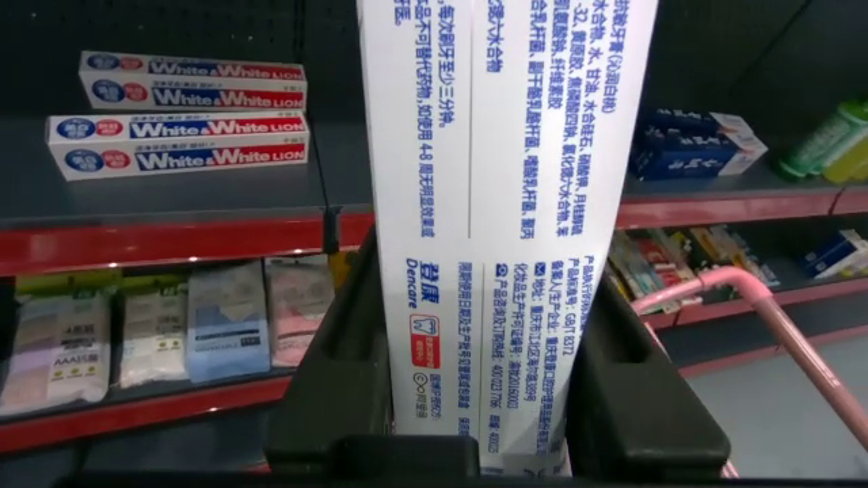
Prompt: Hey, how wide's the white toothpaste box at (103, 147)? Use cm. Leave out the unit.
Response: 5.3

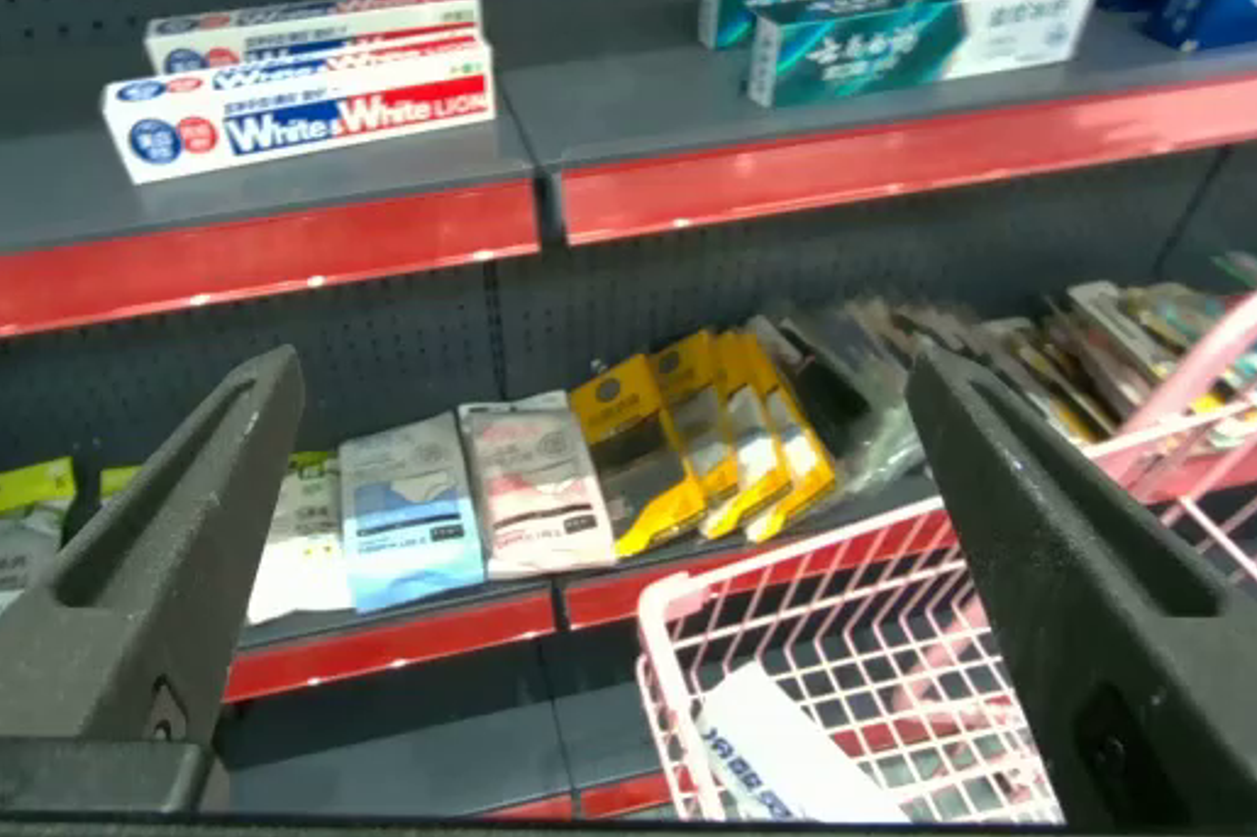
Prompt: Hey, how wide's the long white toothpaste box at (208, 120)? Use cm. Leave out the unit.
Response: 4.9

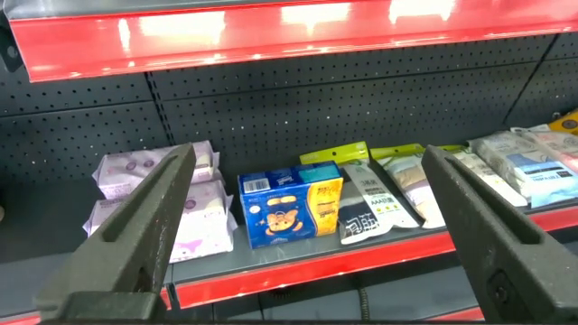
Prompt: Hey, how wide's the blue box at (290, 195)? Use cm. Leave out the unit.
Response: 16.0

